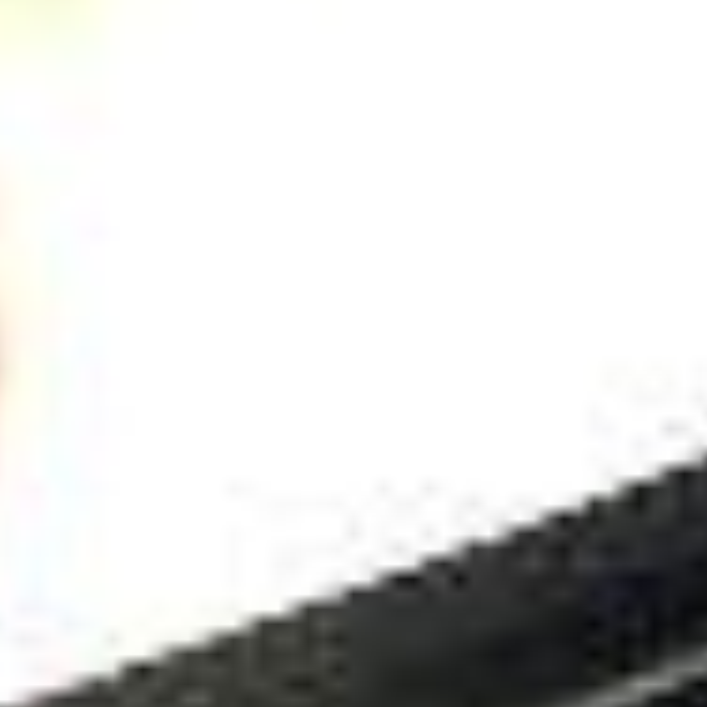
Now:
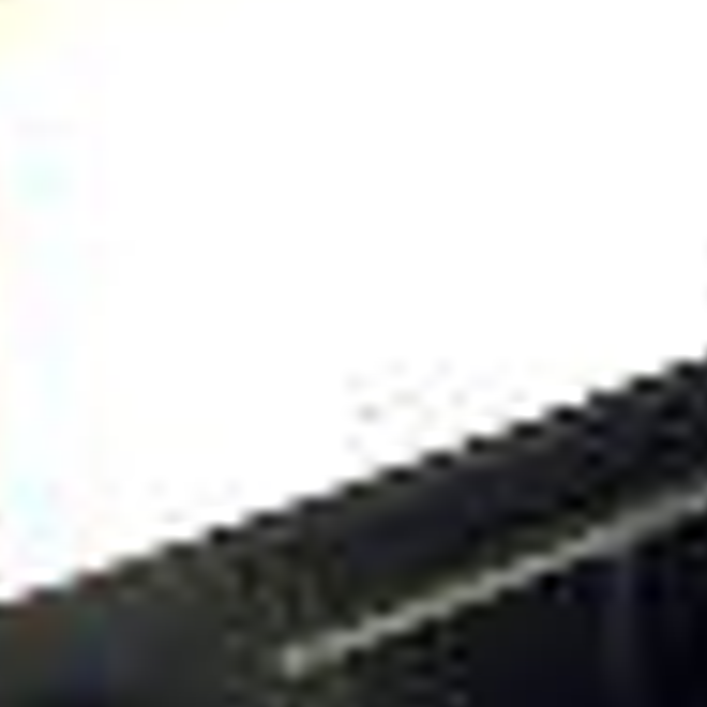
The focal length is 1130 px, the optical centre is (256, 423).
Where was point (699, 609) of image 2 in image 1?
out of view
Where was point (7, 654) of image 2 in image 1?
out of view
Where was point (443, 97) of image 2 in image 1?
[533, 154]
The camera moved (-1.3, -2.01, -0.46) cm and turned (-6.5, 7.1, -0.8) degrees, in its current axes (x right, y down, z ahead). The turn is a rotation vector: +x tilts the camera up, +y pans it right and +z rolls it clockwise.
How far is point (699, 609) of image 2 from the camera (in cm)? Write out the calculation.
Match in image 1: out of view, so can't triangulate
Depth ≈ 179.2 cm
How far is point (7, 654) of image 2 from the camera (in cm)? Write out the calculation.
Match in image 1: out of view, so can't triangulate
Depth ≈ 150.1 cm
